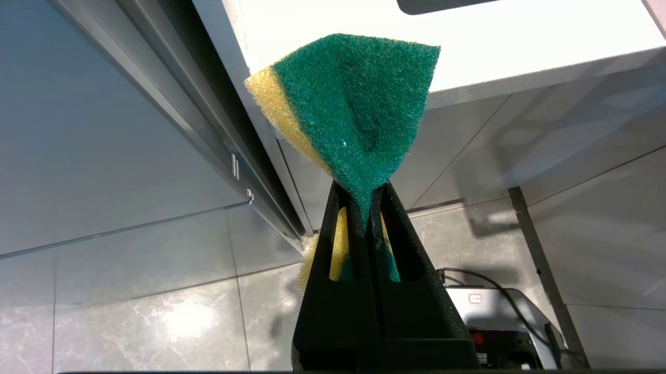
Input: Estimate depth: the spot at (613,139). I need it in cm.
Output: 72.9
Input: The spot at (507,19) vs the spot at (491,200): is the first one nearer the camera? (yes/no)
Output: yes
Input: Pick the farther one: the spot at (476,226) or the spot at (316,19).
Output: spot at (476,226)
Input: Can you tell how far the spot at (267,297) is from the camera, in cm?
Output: 107.4
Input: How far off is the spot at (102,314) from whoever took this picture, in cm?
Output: 105.1
